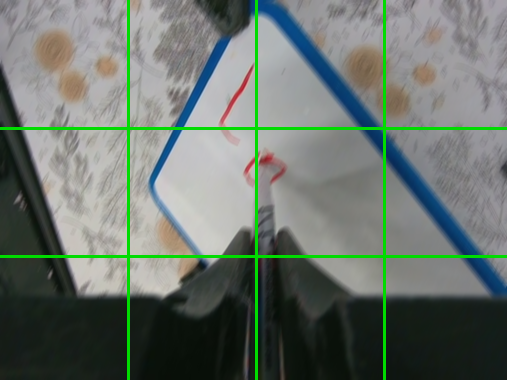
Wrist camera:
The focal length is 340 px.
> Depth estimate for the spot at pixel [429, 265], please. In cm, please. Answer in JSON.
{"estimate_cm": 15.2}
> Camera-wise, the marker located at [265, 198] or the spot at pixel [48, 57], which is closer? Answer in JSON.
{"estimate": "marker located at [265, 198]"}
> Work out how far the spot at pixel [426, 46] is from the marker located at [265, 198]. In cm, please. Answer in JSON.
{"estimate_cm": 26.0}
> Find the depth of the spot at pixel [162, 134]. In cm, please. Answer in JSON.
{"estimate_cm": 33.3}
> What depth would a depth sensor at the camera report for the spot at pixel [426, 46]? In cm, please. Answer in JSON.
{"estimate_cm": 31.6}
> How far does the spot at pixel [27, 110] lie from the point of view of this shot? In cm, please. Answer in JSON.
{"estimate_cm": 34.4}
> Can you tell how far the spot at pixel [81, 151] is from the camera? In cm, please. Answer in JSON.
{"estimate_cm": 33.9}
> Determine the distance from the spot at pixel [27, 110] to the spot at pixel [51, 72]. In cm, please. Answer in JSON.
{"estimate_cm": 4.4}
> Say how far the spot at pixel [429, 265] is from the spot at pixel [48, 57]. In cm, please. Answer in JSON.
{"estimate_cm": 37.8}
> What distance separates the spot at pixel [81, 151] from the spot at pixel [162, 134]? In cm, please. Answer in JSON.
{"estimate_cm": 8.2}
